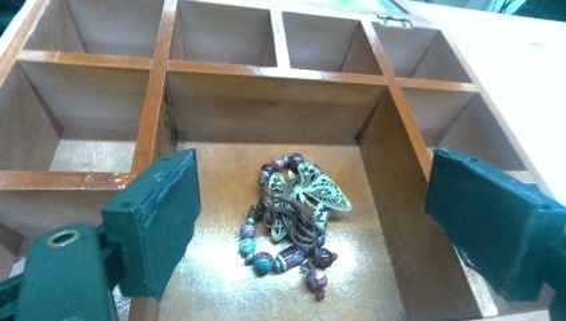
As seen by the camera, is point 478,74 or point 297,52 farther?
point 478,74

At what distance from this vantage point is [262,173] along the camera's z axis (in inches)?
6.47

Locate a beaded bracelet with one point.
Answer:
[294, 214]

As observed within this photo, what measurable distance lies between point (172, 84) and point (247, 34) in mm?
75

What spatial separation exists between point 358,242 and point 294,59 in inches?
5.40

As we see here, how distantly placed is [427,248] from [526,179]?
66 millimetres

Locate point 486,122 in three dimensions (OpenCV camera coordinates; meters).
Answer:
(0.122, -0.023, 0.173)

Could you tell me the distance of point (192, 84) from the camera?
0.491 feet

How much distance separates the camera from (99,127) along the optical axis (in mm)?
169

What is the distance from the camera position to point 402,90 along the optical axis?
0.169 m

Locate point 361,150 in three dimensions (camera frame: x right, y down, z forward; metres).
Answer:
(0.053, -0.007, 0.196)

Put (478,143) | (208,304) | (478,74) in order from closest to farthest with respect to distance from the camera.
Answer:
(208,304), (478,143), (478,74)

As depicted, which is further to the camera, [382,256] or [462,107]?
[462,107]

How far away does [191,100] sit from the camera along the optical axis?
0.159 metres

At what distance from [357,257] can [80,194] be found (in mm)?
132

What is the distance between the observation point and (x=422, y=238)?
136 millimetres

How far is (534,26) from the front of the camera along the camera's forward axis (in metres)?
0.393

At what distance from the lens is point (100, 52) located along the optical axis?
0.196m
